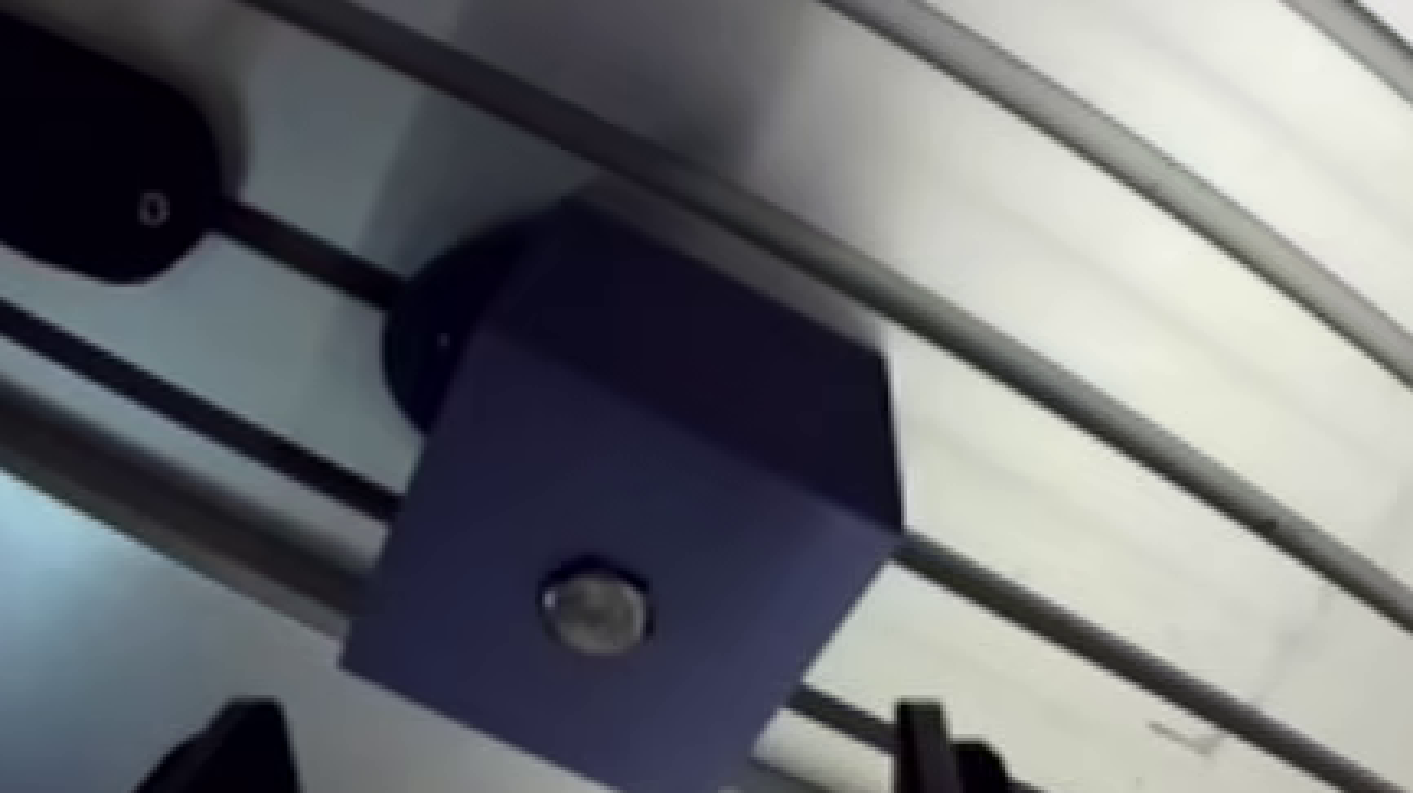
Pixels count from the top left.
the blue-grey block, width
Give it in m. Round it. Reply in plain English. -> The real-world width of the blue-grey block is close to 0.07m.
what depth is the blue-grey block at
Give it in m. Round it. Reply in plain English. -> The blue-grey block has a depth from the camera of 0.19m.
